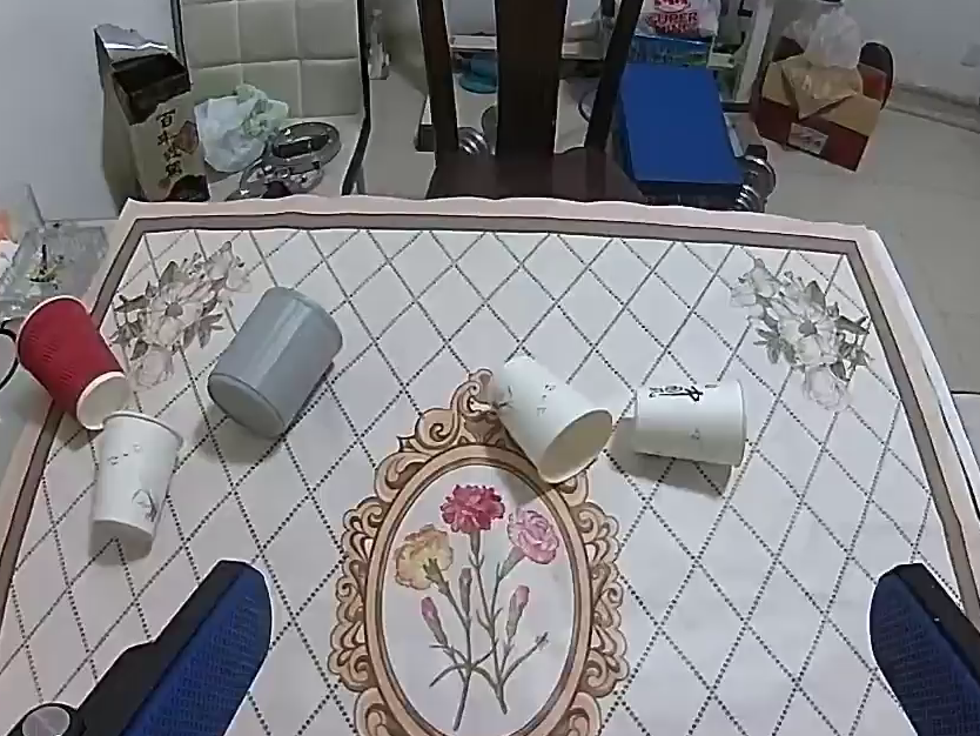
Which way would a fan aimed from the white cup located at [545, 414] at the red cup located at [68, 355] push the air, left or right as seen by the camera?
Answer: left
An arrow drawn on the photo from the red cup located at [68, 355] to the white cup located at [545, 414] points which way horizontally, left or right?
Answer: right
